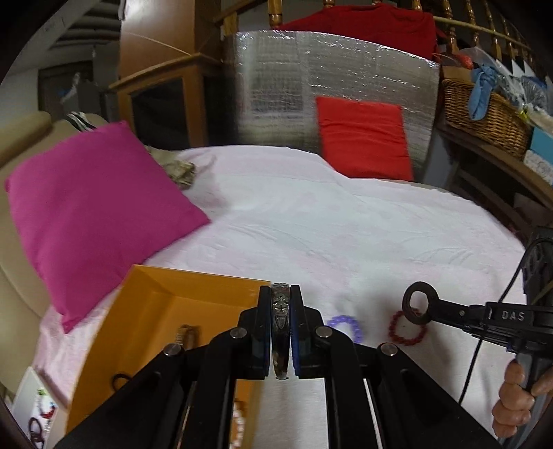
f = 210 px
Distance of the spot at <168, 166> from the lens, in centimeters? About 47.6 cm from the camera.
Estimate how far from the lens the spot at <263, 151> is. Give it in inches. Roughly 24.0 in.
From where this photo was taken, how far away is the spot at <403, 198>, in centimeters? Looks like 52.2 cm.
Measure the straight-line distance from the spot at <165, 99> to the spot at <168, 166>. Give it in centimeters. Roughly 42.3 cm.
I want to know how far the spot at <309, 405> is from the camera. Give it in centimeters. 16.7 cm.
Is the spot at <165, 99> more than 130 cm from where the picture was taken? No
